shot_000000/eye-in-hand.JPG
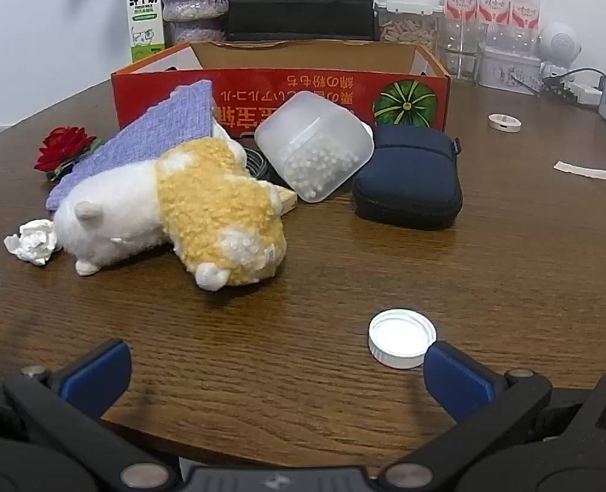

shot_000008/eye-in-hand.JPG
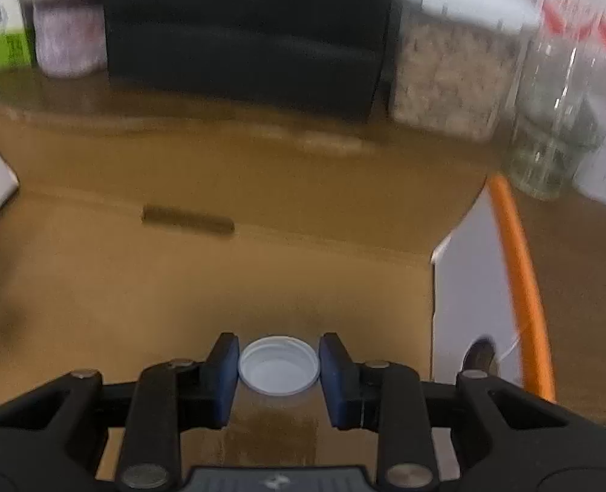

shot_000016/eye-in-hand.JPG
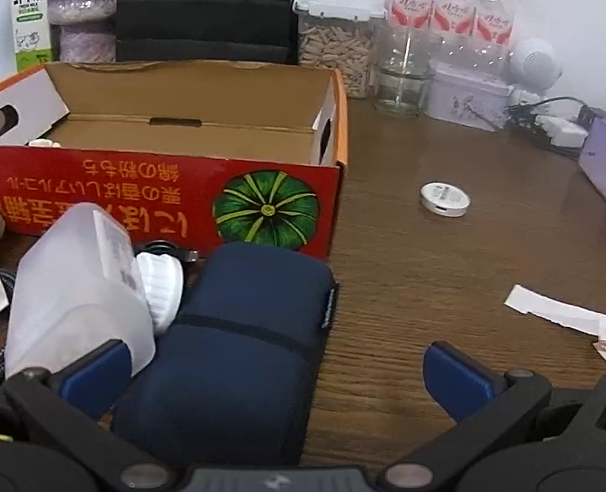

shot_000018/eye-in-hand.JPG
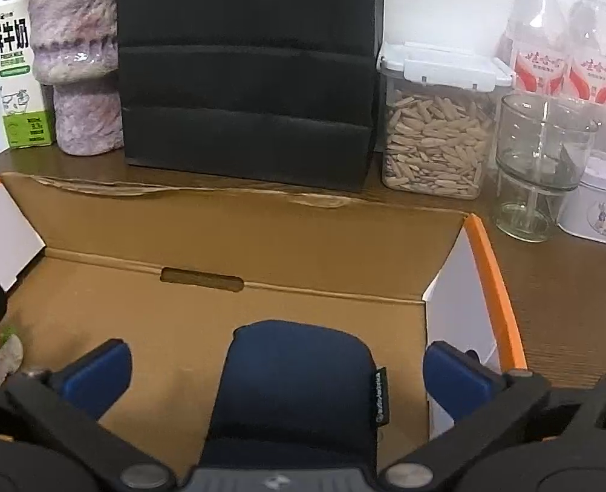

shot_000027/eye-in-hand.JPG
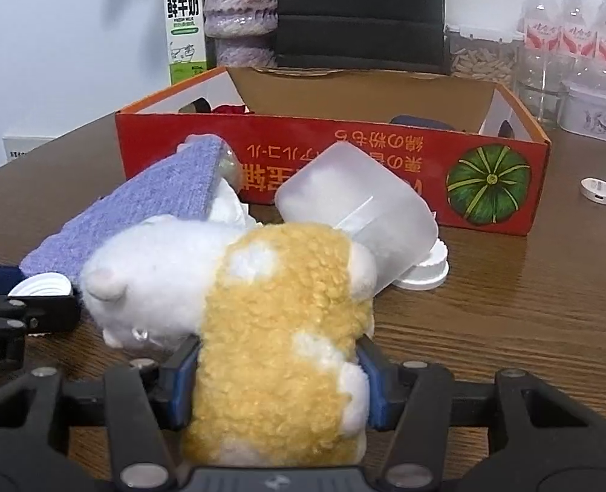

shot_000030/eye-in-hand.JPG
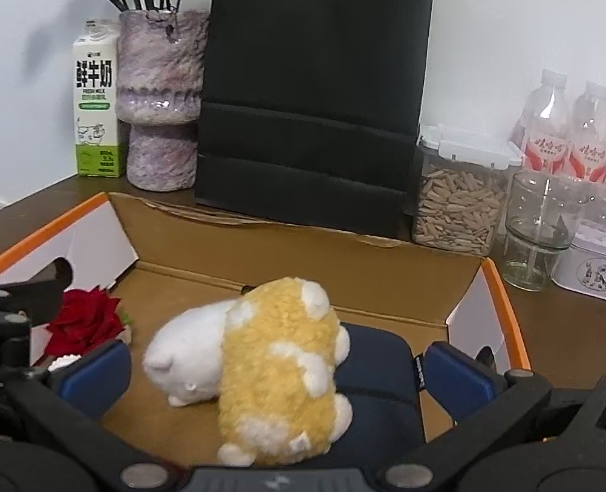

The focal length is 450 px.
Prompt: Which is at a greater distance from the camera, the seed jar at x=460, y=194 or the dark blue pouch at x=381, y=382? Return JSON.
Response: {"answer": "seed jar"}

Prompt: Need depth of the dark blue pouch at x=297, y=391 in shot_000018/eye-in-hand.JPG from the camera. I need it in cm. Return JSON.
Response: {"answer_cm": 17.9}

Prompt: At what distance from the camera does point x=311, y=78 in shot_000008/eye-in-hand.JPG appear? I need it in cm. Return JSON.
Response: {"answer_cm": 35.0}

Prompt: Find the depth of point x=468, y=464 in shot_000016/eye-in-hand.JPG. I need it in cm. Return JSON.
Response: {"answer_cm": 6.1}

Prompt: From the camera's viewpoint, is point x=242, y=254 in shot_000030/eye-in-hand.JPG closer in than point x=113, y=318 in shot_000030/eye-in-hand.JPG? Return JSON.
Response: {"answer": false}

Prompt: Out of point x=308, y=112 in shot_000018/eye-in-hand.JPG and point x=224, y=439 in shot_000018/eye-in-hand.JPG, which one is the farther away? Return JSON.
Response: {"answer": "point x=308, y=112 in shot_000018/eye-in-hand.JPG"}

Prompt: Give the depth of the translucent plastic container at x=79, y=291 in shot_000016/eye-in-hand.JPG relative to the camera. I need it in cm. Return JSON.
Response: {"answer_cm": 15.6}

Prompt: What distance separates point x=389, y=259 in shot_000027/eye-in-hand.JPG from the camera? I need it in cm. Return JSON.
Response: {"answer_cm": 22.4}

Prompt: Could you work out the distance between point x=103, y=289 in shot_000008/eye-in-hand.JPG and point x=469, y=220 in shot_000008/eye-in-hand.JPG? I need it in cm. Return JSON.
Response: {"answer_cm": 19.7}

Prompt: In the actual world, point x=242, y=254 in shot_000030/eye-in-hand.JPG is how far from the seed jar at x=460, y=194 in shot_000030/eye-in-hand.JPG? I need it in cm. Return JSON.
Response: {"answer_cm": 24.8}

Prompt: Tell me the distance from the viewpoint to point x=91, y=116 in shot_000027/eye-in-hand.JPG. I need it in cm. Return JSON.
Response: {"answer_cm": 100.3}

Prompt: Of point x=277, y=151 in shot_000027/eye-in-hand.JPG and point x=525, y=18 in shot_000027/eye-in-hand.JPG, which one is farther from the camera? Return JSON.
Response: {"answer": "point x=525, y=18 in shot_000027/eye-in-hand.JPG"}

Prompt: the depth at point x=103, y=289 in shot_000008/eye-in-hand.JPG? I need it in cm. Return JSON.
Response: {"answer_cm": 22.6}

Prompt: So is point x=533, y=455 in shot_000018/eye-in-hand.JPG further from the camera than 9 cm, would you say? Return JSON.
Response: {"answer": false}

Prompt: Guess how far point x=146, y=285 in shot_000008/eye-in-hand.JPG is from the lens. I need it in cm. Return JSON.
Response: {"answer_cm": 23.1}

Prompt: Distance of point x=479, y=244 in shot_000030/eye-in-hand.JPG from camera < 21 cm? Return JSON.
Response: {"answer": false}

